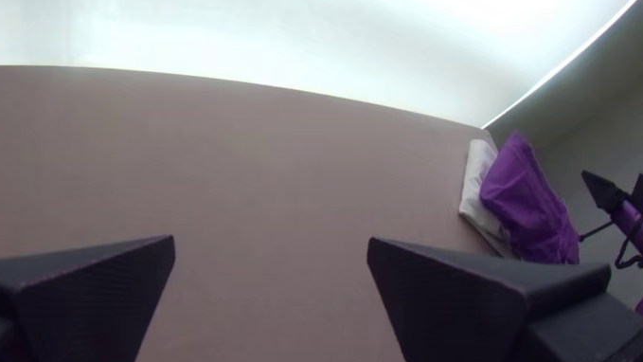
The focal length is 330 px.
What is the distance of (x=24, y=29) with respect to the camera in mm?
293

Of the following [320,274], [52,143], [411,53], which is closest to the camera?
[52,143]

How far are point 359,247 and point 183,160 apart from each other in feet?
0.757

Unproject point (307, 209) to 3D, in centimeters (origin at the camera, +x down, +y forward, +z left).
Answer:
(3.4, 37.9, 1.6)

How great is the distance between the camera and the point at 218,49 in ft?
1.605

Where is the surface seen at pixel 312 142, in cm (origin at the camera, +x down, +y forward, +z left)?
(-5.1, 43.2, 1.1)

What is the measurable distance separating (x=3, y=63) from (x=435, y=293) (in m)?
0.631

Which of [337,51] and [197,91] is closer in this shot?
[197,91]

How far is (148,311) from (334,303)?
0.288 metres

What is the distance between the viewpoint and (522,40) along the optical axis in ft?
2.204

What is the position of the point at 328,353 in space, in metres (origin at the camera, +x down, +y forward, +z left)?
(0.183, 0.313, -0.013)

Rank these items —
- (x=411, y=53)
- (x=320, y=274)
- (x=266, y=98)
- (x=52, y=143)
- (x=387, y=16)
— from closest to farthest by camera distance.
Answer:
(x=52, y=143)
(x=320, y=274)
(x=266, y=98)
(x=387, y=16)
(x=411, y=53)

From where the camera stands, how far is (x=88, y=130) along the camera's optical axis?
270mm

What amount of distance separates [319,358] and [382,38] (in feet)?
1.762

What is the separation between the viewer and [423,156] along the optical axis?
564mm

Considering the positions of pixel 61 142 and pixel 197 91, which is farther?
pixel 197 91

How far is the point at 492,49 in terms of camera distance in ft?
2.251

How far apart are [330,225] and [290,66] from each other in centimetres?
33.4

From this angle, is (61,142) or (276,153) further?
(276,153)

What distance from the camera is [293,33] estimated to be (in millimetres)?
506

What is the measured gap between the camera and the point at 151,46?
43.4cm

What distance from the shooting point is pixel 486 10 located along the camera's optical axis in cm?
55.7

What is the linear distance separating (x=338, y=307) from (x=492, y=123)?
3.454 feet
